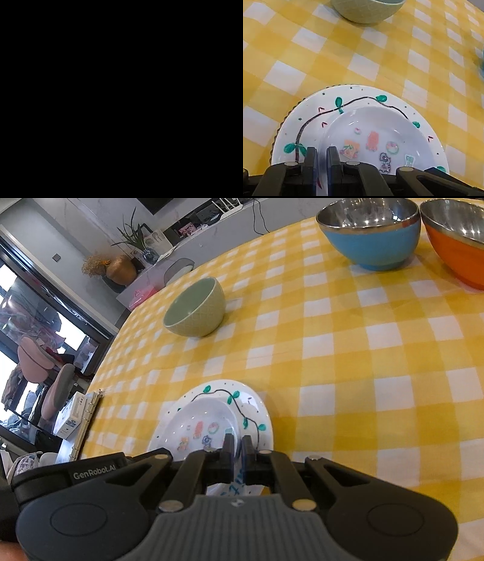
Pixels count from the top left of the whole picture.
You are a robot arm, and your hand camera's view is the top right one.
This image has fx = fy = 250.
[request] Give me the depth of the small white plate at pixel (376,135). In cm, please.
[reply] 18.6 cm
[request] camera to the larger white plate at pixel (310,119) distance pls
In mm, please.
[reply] 171 mm
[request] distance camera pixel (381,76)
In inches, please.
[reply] 9.8 in
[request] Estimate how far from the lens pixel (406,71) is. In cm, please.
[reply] 27.2 cm
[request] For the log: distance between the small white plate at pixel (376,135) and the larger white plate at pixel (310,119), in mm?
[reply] 51 mm
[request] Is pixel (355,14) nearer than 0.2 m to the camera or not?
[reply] nope
